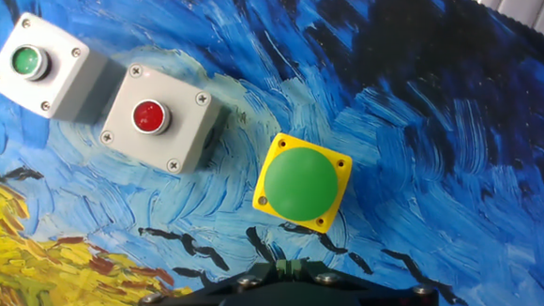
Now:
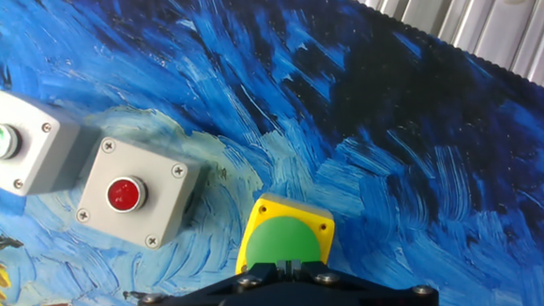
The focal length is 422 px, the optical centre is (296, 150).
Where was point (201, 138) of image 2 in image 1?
[222, 81]
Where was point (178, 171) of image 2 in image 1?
[202, 99]
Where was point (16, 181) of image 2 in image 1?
[43, 103]
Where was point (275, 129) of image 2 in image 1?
[296, 75]
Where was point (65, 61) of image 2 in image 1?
[95, 0]
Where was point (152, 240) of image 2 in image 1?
[173, 165]
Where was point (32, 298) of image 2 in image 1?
[49, 230]
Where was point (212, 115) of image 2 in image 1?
[235, 59]
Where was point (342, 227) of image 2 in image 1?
[358, 175]
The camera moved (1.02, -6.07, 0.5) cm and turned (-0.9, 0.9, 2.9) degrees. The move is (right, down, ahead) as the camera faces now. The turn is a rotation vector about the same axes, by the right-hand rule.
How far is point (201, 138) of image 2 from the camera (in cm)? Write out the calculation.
Match in image 1: (222, 81)
Lens distortion: small
Corrected for the turn = (222, 81) rotated by (0.9, -0.9, -2.9) degrees = (211, 78)
Parallax in y = 78 - 138 = -60 px
Pixels from centre = 78 - 150 = -72 px
Depth = (focal length * move down - pixels from centre * move ahead) / parallax = (422 * (-6.07) - (-72) * 0.5) / (-60) = (-2561.54 - (-36)) / (-60) = -2525.54 / (-60) = 42.1 cm
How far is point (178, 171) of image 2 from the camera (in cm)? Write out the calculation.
Match in image 1: (202, 99)
Lens distortion: small
Corrected for the turn = (202, 99) rotated by (0.9, -0.9, -2.9) degrees = (192, 97)
Parallax in y = 97 - 171 = -74 px
Pixels from centre = 97 - 150 = -53 px
Depth = (focal length * move down - pixels from centre * move ahead) / parallax = (422 * (-6.07) - (-53) * 0.5) / (-74) = (-2561.54 - (-26.5)) / (-74) = -2535.04 / (-74) = 34.3 cm
